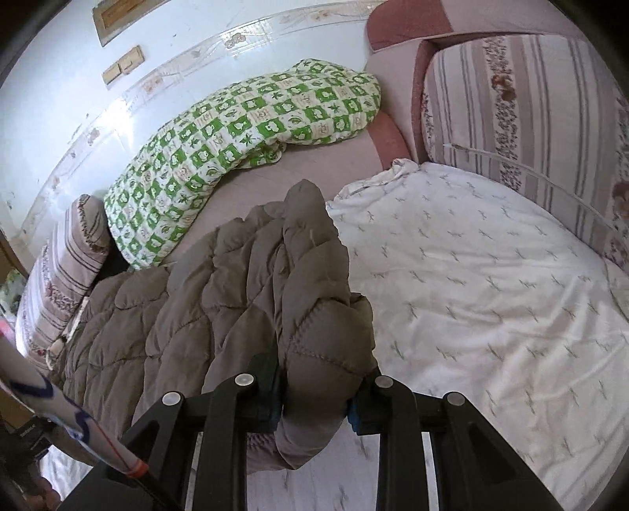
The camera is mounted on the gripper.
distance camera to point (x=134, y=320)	0.20 metres
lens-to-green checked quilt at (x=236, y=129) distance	0.39 metres
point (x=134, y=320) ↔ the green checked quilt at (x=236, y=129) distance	0.37 metres
